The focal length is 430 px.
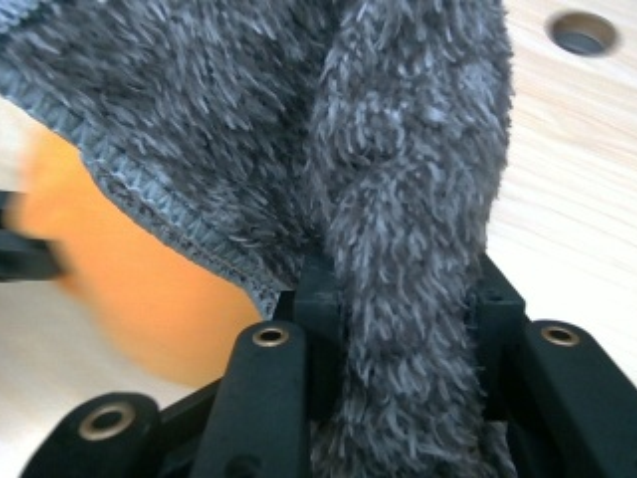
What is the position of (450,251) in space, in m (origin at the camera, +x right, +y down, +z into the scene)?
(0.023, 0.002, 0.074)

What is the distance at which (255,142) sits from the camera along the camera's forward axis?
3.75 inches

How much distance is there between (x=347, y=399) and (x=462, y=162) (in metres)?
0.047

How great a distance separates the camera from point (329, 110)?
82 millimetres

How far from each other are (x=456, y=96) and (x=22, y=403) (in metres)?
0.238

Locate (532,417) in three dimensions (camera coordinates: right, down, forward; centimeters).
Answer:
(3.4, 2.8, 6.5)

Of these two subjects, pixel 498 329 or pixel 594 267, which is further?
pixel 594 267

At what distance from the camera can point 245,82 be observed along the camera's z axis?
0.092m

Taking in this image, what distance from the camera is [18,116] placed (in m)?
0.305

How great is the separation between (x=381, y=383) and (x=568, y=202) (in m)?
0.213

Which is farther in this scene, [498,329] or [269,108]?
[269,108]

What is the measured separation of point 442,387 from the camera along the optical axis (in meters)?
0.071

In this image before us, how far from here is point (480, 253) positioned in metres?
0.080

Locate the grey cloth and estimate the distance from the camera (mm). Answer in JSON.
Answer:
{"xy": [399, 162], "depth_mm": 77}

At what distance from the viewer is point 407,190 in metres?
0.075

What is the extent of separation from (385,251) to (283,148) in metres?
0.037

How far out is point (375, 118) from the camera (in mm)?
79

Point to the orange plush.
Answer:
[150, 289]

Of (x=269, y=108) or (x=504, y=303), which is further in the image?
(x=269, y=108)
